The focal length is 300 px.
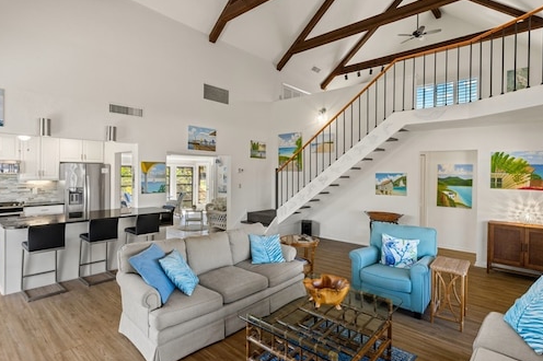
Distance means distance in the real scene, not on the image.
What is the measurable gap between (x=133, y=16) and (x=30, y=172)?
3.96 m

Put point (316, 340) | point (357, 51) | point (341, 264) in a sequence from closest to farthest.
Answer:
point (316, 340), point (341, 264), point (357, 51)

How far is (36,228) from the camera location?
3.79 meters

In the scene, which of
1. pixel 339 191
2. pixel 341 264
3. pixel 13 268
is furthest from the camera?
pixel 339 191

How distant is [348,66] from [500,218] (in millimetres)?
6247

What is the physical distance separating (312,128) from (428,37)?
380 centimetres

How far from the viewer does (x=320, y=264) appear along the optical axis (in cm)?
577

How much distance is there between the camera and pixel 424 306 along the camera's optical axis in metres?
3.62

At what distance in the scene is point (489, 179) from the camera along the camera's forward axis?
5.87 metres

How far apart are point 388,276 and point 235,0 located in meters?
6.39

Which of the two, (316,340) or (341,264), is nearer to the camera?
(316,340)

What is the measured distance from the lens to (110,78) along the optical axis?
5730 mm

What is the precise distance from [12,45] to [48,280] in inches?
150

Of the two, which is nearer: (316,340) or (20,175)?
(316,340)

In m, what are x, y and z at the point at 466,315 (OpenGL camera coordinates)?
(2.36, -1.64, -3.83)

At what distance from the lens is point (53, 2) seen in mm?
4939

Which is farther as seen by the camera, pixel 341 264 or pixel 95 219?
pixel 341 264

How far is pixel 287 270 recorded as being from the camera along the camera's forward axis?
3793 mm

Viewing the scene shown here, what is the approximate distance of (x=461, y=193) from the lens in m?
6.93

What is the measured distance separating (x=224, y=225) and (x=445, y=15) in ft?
26.2

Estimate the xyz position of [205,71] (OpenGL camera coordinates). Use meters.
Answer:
(-1.68, 2.73, -7.40)

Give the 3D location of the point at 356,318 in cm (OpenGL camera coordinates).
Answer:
(76, -125, -278)

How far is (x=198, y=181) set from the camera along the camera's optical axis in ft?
40.3
